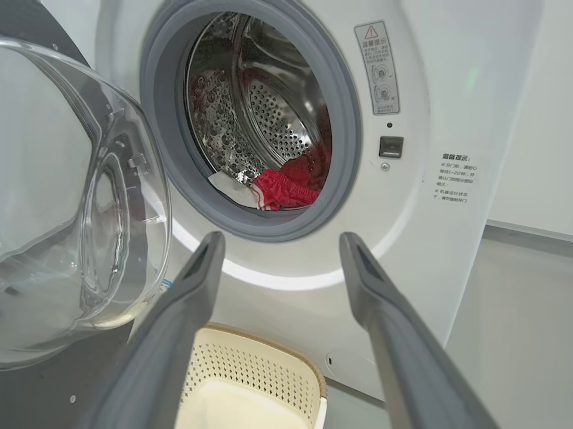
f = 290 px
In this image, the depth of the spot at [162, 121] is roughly 43 cm.
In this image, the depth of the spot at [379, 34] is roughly 25 cm.
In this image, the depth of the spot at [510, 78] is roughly 22 cm.
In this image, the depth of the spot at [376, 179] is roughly 31 cm.
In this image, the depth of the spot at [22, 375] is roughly 21 cm.
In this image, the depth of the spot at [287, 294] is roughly 44 cm.
